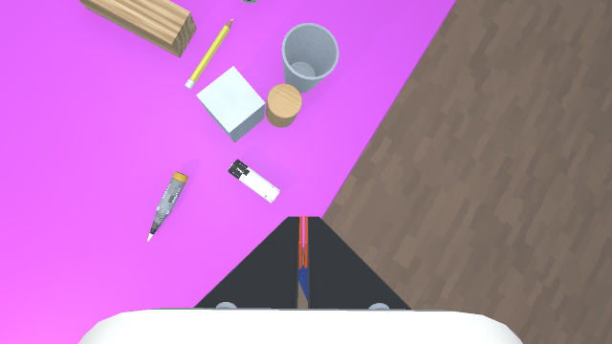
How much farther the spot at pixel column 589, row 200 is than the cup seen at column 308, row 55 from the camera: 92cm.
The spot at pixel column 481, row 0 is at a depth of 130cm.
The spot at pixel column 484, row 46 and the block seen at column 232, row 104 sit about 134cm from each other.
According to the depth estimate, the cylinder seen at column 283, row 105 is 37cm from the camera.
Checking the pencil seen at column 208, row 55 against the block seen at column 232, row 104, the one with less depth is the block.
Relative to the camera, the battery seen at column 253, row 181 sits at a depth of 40cm.
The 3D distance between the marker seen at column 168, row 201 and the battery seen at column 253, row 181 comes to 11cm.
